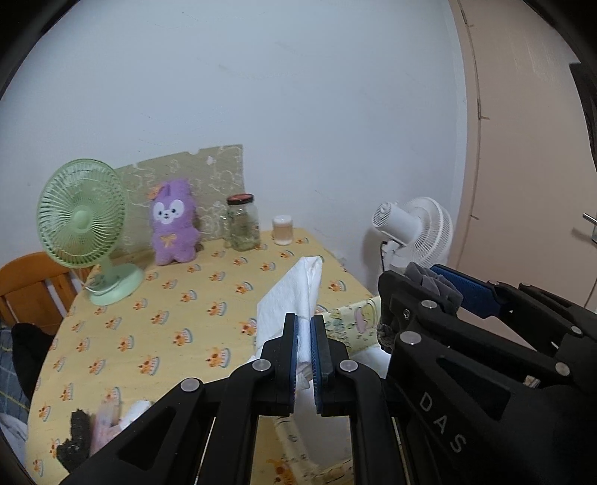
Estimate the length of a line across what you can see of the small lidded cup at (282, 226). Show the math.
Actual span ≈ 8.1 cm
Opposite edges: (282, 215), (283, 244)
Apparent span = √((283 − 282)² + (244 − 215)²) = 29 px
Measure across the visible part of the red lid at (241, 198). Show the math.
Actual span ≈ 7.0 cm
Opposite edges: (226, 200), (254, 197)
Apparent span = √((254 − 226)² + (200 − 197)²) = 28 px
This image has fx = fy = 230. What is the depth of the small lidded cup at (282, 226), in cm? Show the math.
Depth = focal length × actual span / apparent span = 230 × 8.1 / 29 = 64.2 cm
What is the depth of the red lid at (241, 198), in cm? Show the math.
Depth = focal length × actual span / apparent span = 230 × 7.0 / 28 = 57.5 cm
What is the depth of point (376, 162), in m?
0.740
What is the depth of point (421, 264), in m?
0.647
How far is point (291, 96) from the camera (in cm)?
54.7
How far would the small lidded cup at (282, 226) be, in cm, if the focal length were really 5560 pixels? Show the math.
Depth = focal length × actual span / apparent span = 5560 × 8.1 / 29 = 1553.0 cm
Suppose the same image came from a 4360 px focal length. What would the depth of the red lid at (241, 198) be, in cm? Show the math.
Depth = focal length × actual span / apparent span = 4360 × 7.0 / 28 = 1090.0 cm
